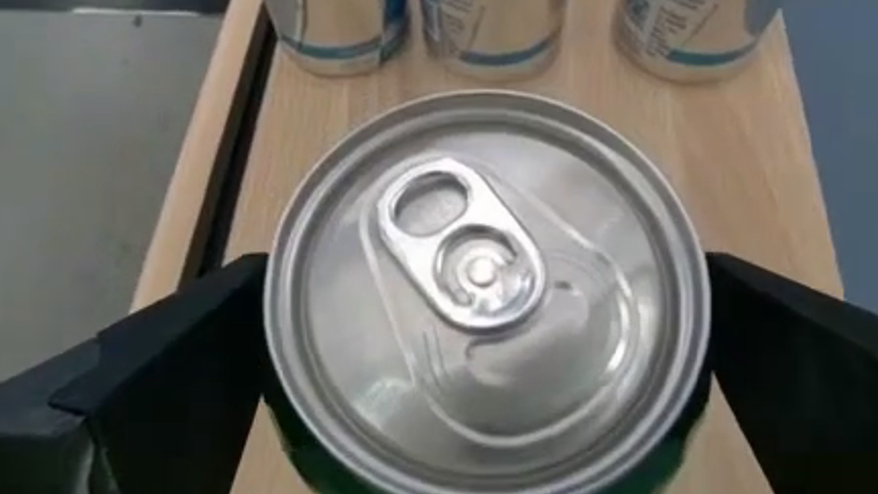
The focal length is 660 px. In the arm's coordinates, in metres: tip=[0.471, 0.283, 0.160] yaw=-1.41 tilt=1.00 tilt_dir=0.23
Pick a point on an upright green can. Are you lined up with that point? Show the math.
Upright green can: at (486, 299)
Where the gripper would land, going straight down: (488, 288)
Error right in the picture: about 0.000 m
Error up in the picture: about -0.012 m
Picture right, in the arm's axes = (cos(yaw), sin(yaw)) = (cos(-1.41), sin(-1.41)) = (0.160, -0.987)
Picture up, in the arm's axes = (-sin(yaw), cos(yaw)) = (0.987, 0.160)
Move = error right * picture right + error up * picture up = 0.000 * (0.160, -0.987) + (-0.012) * (0.987, 0.160) = (-0.012, -0.002) m
New position = tip + move = (0.471, 0.283) + (-0.012, -0.002) = (0.459, 0.281) m
Distance to move = sqrt((-0.012)^2 + (-0.002)^2) = 0.012 m
Lined up (within 0.02 m)? 0.012 < 0.02, so yes
